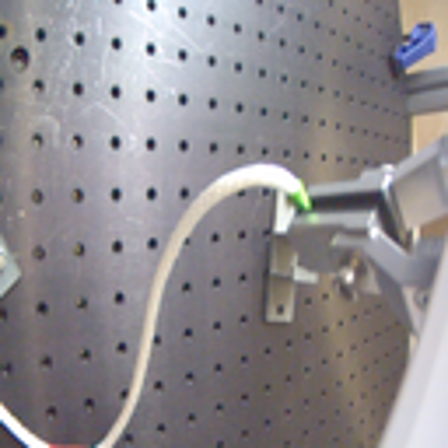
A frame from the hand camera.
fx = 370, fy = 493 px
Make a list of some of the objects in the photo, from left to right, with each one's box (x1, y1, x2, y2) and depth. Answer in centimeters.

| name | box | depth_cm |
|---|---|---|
| metal bracket | [0, 238, 21, 298] | 18.1 |
| metal bracket | [266, 192, 318, 322] | 28.8 |
| blue plastic clip | [392, 21, 438, 77] | 41.7 |

